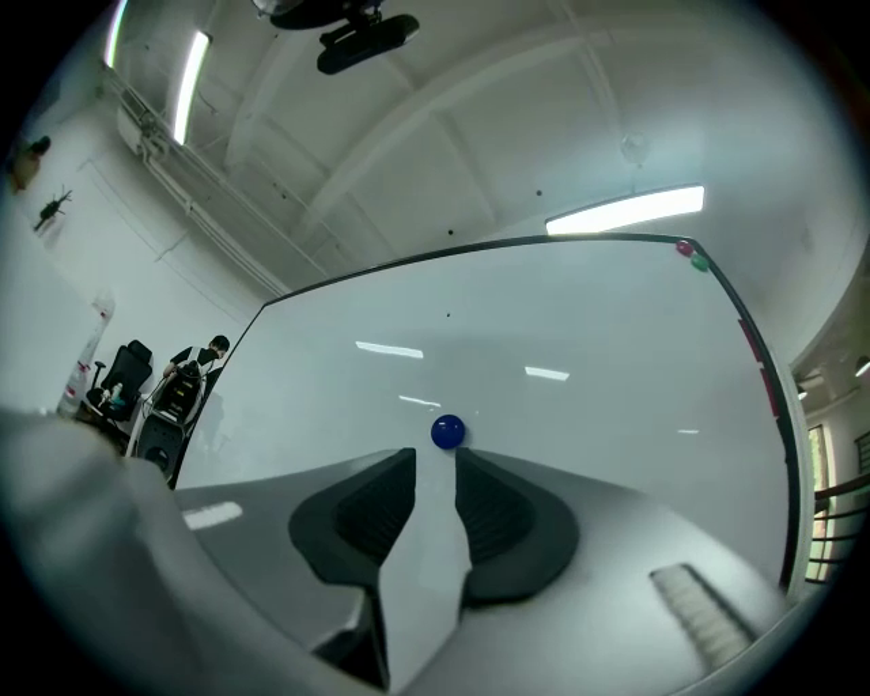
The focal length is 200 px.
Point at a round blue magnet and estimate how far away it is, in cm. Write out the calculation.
Pixel: (447, 434)
Edge pixels: (431, 432), (465, 432)
Size in the image = 465 − 431 = 34 px
Physical size ≈ 2.9 cm
Distance from the camera = focal length × physical size ÷ size in the image = 200 × 2.9 ÷ 34 = 17.1 cm
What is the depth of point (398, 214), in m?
2.16
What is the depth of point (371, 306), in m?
0.33
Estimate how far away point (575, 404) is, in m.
0.14
